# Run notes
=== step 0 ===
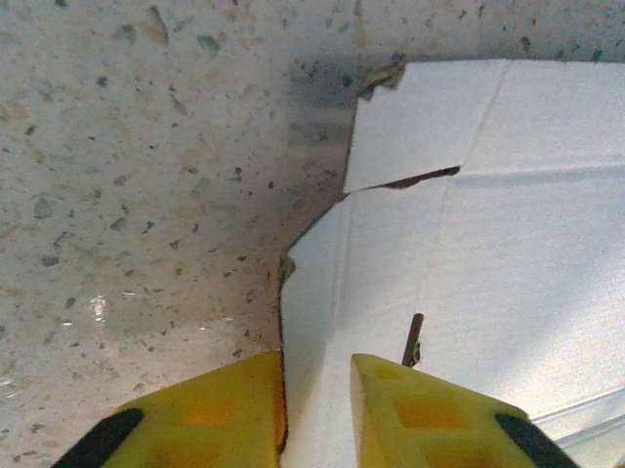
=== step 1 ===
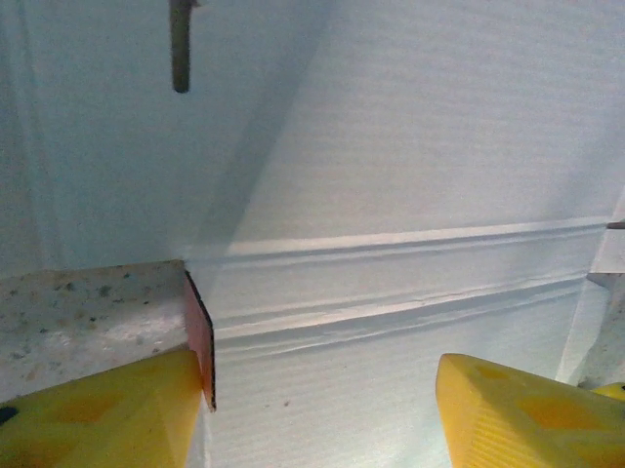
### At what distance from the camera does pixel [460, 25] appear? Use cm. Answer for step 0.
8.7

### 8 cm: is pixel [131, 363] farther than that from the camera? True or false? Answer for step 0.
true

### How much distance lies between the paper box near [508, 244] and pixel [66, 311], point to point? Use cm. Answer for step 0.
12.9

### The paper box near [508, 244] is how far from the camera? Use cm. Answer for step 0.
12.7

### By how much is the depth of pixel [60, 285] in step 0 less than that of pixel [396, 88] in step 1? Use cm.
3.6

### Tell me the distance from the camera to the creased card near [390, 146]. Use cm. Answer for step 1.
12.5

